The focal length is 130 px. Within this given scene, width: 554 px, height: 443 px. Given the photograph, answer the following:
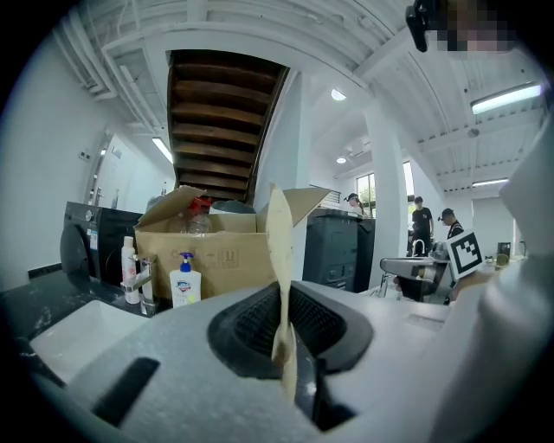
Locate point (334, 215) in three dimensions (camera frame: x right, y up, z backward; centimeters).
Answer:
(40.6, 3.8, -93.6)

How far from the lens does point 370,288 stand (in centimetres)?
99.6

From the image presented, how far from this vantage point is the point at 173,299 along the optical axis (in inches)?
11.09

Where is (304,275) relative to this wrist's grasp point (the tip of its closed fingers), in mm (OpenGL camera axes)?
(179, -381, -855)

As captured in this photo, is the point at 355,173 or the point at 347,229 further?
the point at 355,173

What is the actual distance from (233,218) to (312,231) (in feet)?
1.946

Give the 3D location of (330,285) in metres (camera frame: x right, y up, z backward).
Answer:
(0.384, -0.509, -0.909)

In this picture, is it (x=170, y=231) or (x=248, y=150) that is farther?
(x=248, y=150)

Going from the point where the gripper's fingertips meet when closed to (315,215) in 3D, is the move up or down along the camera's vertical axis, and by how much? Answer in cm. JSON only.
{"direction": "up", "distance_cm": 9.2}

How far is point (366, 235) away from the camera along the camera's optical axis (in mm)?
1235

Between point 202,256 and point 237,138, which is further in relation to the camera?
point 237,138

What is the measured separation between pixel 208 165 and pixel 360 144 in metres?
5.253

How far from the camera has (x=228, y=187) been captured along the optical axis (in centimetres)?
208.4

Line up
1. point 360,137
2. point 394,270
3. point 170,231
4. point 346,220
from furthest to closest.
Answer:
point 360,137, point 346,220, point 170,231, point 394,270

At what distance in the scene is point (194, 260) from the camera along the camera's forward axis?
1.187 feet

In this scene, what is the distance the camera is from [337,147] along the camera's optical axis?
4721mm

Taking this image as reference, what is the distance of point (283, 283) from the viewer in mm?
98

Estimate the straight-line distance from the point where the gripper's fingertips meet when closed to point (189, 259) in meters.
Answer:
0.392

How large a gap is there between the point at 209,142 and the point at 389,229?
2.302 metres

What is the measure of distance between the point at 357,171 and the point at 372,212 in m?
2.149

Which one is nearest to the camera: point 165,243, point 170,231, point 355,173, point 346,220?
point 165,243

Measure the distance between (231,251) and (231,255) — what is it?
0.015m

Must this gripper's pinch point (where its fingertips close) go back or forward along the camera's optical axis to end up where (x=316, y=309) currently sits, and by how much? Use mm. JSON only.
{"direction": "back", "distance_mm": 37}

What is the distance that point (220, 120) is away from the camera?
1295 mm

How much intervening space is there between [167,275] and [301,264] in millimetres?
666

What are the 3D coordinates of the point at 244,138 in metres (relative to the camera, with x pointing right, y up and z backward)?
(-0.470, 1.068, -1.521)

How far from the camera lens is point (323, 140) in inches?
175.35
